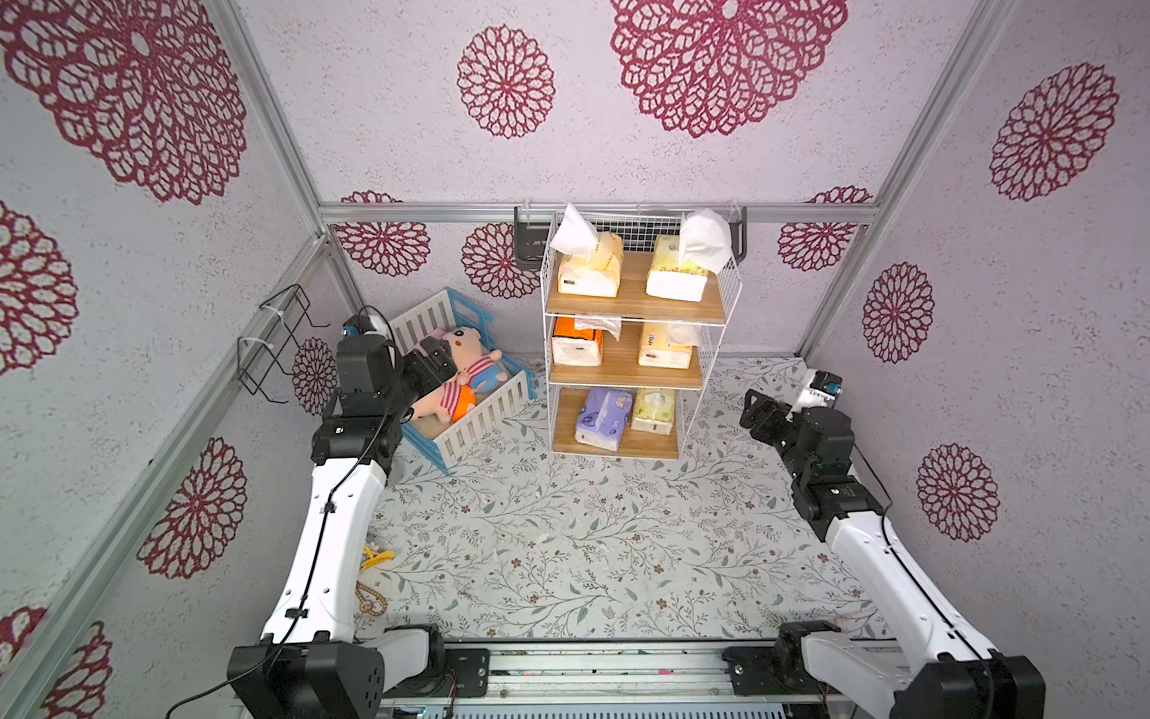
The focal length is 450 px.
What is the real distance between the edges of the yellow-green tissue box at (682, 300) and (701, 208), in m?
0.159
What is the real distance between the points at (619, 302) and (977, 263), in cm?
60.5
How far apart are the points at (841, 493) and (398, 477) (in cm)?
84.3
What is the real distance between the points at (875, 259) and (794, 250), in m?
0.171
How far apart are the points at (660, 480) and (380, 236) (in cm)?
83.8
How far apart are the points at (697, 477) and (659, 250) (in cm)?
51.6
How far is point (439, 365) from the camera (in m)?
0.667
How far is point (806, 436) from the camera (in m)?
0.612
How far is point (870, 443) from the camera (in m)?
1.023
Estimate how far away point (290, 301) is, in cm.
83.6
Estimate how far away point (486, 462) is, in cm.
102.6
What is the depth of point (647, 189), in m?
0.936
